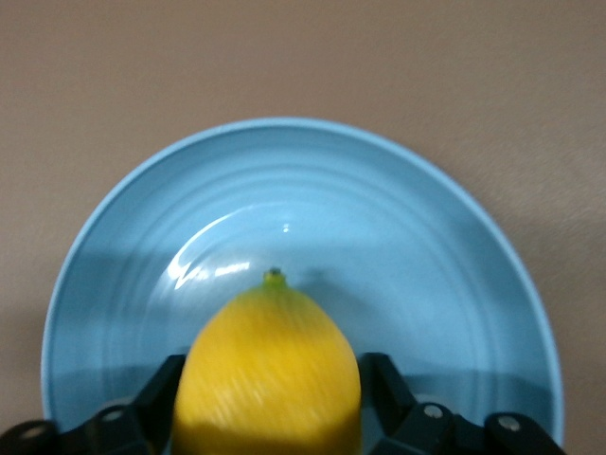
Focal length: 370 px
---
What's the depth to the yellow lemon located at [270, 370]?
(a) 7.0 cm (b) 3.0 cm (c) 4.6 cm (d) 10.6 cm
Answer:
(d)
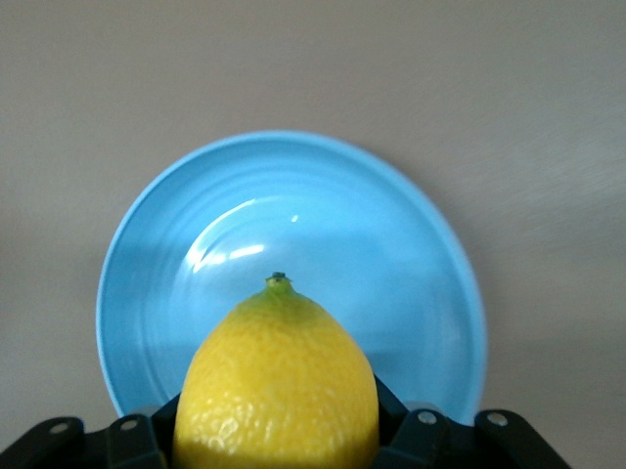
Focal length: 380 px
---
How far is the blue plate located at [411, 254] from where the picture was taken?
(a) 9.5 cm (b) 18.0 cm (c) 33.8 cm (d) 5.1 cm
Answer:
(b)
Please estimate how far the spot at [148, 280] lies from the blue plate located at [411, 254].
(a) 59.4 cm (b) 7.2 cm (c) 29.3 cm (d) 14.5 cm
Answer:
(d)
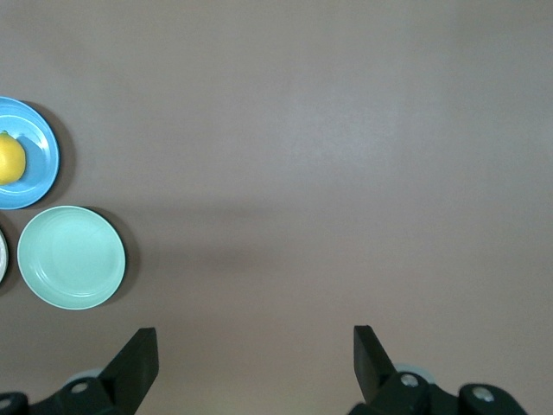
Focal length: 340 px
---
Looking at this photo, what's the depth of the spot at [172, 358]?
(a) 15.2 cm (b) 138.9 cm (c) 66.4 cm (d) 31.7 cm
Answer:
(c)
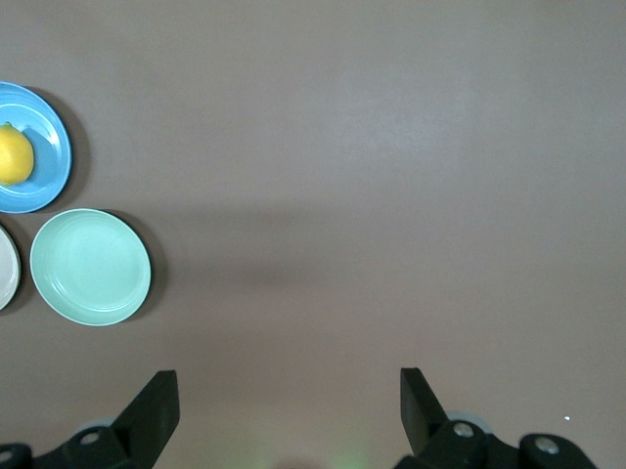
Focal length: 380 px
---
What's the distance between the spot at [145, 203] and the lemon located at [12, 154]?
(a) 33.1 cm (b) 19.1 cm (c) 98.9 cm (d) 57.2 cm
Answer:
(b)
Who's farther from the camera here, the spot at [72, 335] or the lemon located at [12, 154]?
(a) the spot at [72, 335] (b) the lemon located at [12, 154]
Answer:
(a)
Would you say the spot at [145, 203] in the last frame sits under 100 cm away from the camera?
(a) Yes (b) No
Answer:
(a)
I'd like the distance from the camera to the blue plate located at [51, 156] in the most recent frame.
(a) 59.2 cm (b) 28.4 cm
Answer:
(a)
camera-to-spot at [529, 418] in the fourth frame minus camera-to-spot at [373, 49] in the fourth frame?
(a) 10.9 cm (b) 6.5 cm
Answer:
(a)
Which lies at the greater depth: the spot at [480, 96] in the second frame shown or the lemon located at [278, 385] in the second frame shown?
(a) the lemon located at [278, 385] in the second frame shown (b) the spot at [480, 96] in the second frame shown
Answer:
(b)
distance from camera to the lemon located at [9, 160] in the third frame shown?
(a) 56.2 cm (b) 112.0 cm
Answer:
(a)
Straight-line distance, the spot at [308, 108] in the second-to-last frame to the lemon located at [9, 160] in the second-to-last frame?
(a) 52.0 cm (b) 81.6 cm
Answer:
(a)
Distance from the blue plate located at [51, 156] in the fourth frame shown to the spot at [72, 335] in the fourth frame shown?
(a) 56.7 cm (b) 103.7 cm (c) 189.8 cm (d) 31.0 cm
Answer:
(d)
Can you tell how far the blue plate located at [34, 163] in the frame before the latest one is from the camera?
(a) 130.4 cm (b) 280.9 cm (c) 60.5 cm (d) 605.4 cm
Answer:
(c)
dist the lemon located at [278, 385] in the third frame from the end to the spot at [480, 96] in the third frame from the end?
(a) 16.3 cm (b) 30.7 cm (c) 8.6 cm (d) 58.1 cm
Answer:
(a)
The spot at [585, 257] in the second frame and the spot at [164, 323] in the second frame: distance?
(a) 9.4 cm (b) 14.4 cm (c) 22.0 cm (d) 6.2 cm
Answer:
(c)
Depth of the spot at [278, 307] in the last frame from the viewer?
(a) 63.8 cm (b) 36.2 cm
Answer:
(a)
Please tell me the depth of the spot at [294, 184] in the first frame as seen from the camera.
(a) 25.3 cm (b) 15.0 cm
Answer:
(b)
